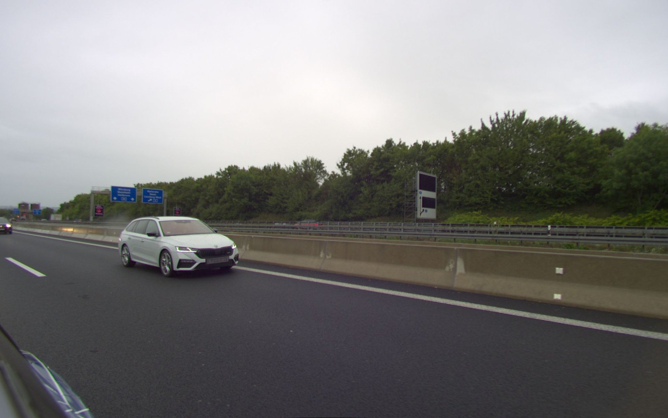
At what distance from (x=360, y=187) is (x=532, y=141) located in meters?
25.1

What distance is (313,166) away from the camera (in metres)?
69.7

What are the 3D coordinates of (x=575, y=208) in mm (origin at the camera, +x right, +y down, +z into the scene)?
(27100, 49, 38173)

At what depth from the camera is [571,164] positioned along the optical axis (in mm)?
37396

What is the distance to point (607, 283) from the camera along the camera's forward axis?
5.32 metres

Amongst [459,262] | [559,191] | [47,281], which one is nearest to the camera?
[459,262]

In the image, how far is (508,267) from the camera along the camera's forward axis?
626 cm

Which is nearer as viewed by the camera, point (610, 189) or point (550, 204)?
point (610, 189)

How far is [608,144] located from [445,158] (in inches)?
746

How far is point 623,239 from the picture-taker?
17005 mm

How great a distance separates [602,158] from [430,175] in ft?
59.2

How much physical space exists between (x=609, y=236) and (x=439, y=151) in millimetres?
33868

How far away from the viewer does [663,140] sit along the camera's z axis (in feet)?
101

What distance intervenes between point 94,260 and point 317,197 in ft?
173

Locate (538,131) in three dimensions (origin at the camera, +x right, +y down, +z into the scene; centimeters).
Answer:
(2470, -881, 4097)

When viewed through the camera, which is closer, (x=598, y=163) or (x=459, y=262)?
(x=459, y=262)

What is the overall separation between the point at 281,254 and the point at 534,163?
125ft

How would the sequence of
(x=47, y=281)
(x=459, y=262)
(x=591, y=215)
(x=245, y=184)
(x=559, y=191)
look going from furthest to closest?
1. (x=245, y=184)
2. (x=559, y=191)
3. (x=591, y=215)
4. (x=47, y=281)
5. (x=459, y=262)

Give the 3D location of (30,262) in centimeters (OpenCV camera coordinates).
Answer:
(-994, 177, 1158)

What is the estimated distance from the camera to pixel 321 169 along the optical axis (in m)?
67.8

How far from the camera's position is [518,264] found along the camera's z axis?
20.1 ft

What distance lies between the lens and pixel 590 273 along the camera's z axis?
5.41 metres
